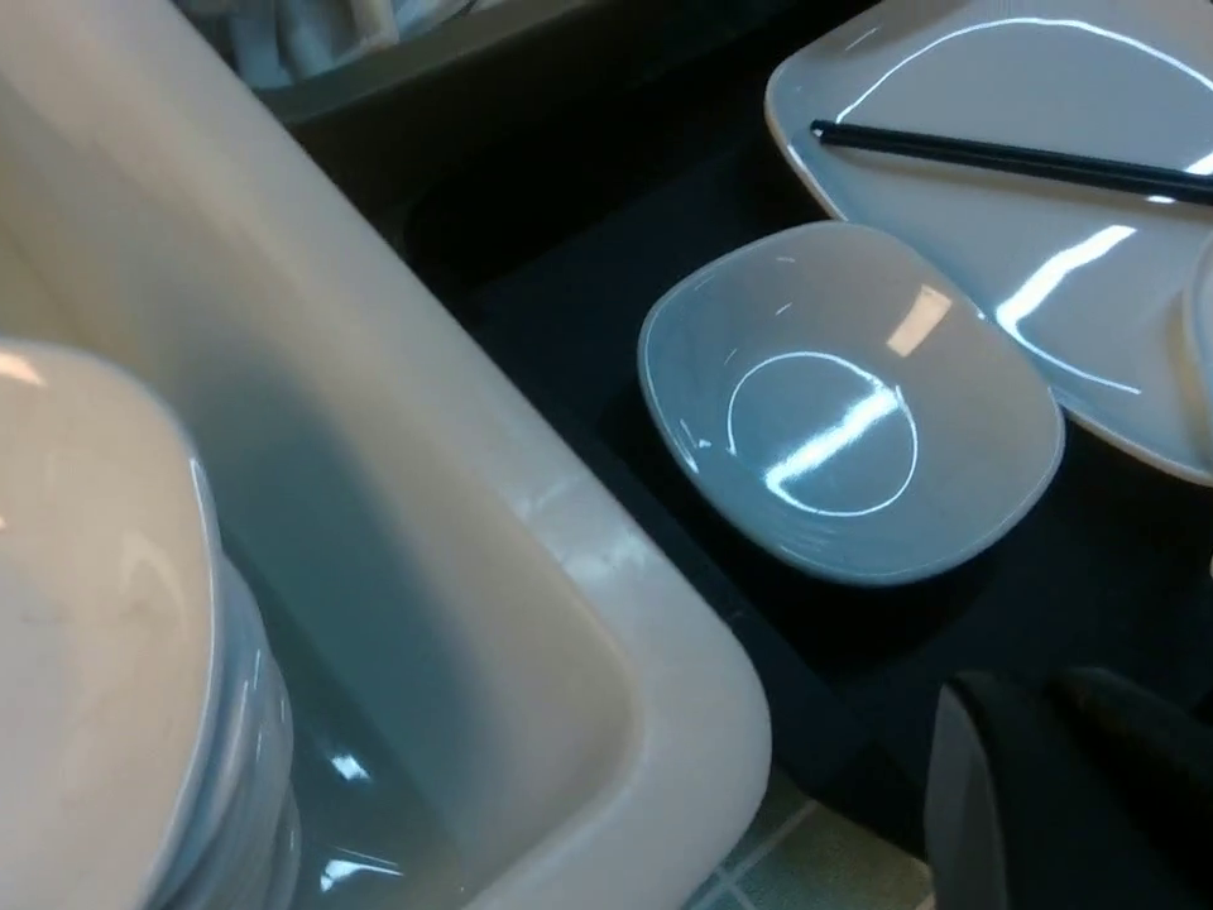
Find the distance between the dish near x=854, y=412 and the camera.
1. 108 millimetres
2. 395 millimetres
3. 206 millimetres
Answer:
2
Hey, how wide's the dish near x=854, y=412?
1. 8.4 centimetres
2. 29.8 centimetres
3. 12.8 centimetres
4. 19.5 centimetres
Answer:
3
